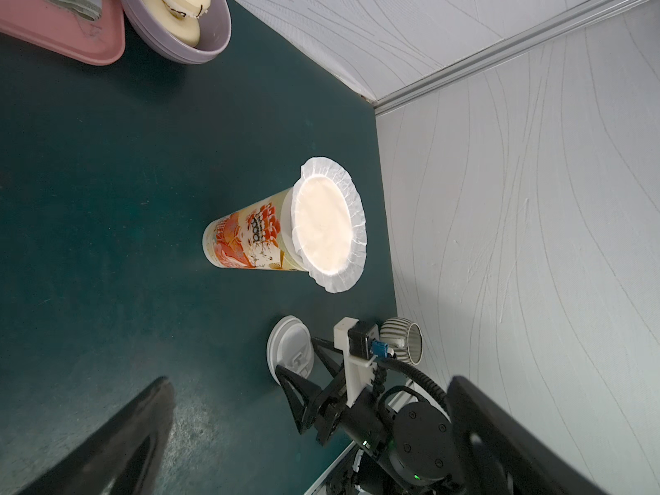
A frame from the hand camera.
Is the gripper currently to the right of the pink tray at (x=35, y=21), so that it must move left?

Yes.

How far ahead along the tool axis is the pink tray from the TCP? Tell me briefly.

Still 9.0 in.

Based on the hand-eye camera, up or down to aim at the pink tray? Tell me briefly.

The gripper should go up.

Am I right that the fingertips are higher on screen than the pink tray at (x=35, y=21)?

No.

